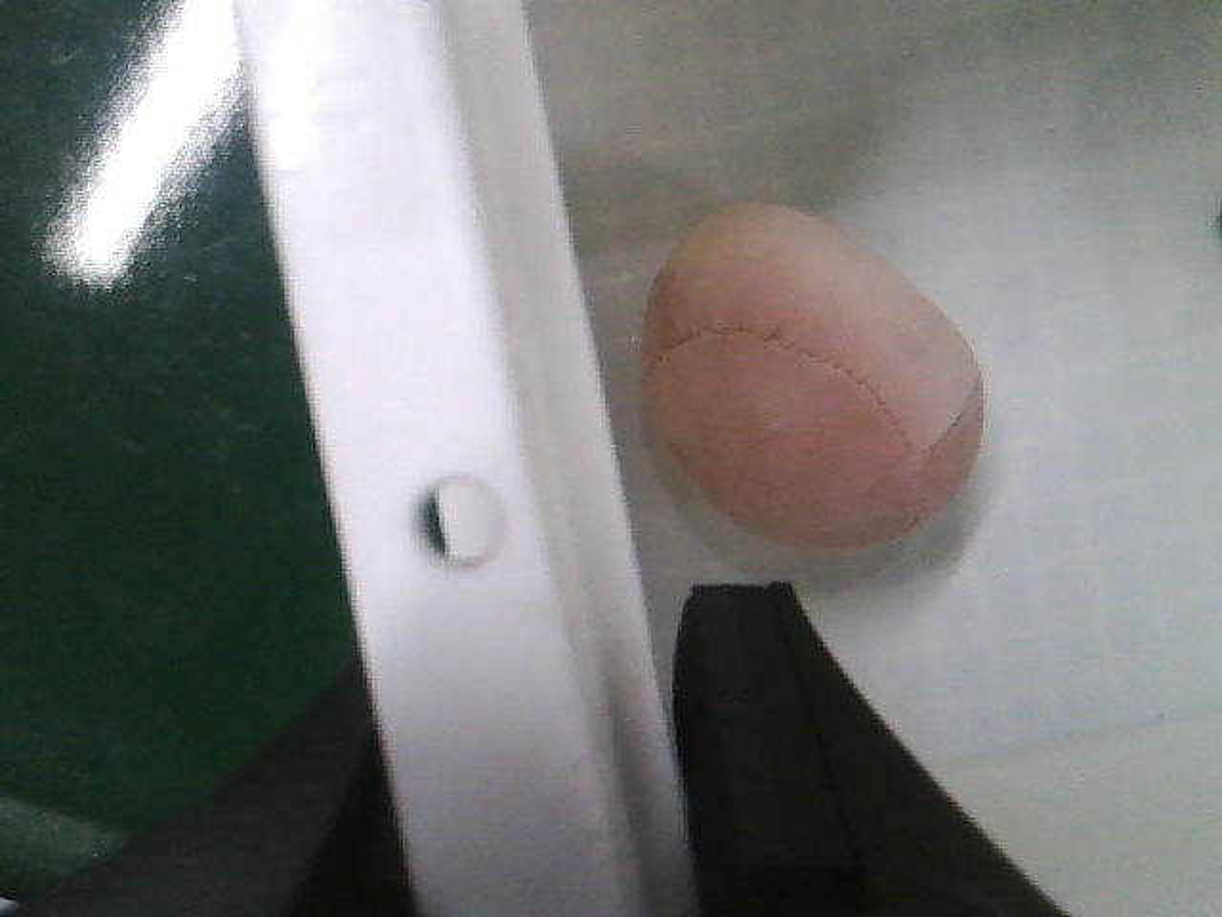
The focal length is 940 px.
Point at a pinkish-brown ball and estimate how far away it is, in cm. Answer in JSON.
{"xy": [812, 383], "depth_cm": 20.4}
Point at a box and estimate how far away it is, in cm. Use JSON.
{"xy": [442, 383], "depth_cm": 6.8}
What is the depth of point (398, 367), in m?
0.068
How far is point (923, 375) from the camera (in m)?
0.205
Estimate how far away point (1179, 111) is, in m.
0.283
